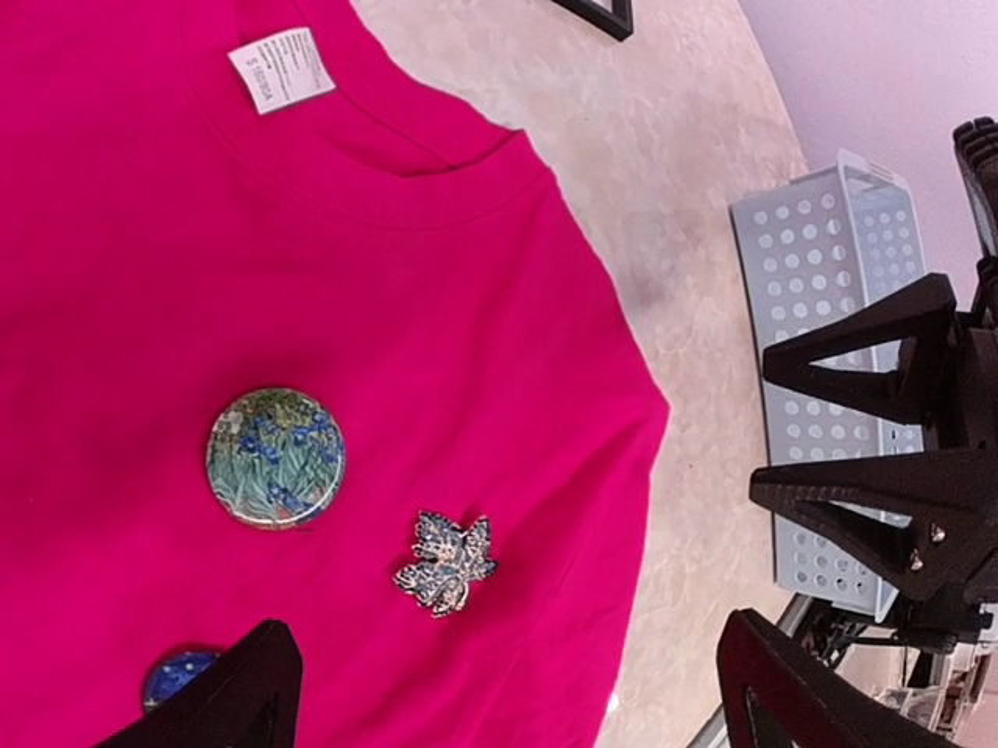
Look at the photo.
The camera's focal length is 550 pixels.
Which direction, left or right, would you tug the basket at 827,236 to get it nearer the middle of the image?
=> left
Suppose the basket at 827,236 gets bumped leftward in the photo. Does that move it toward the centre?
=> yes
